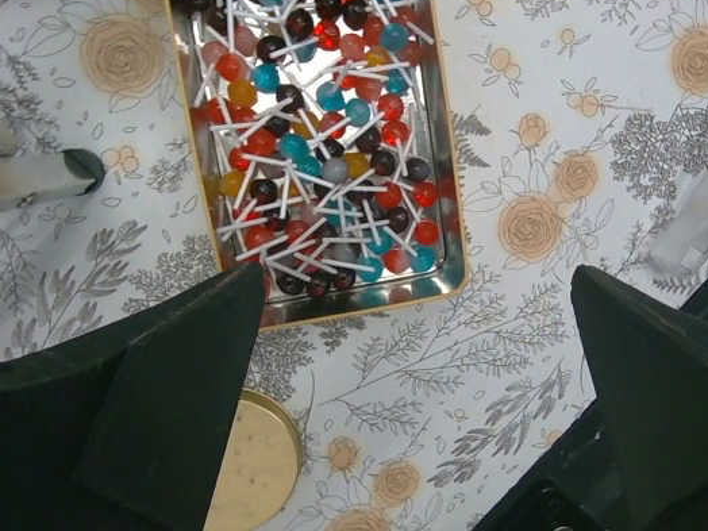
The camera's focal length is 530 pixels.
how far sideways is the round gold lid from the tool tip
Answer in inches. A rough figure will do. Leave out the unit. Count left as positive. 3
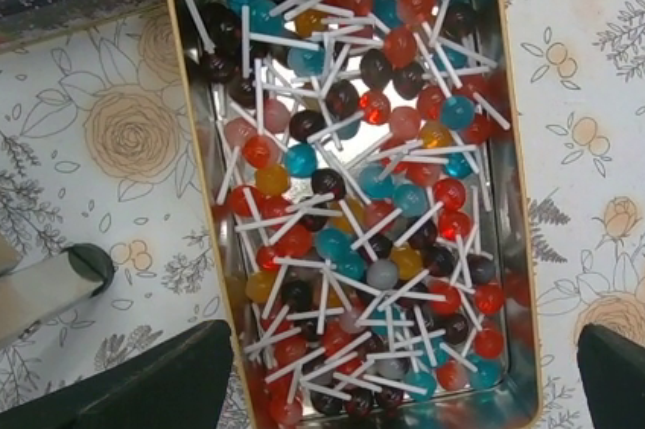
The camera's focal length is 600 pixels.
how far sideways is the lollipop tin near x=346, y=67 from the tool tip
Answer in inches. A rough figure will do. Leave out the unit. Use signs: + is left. 1
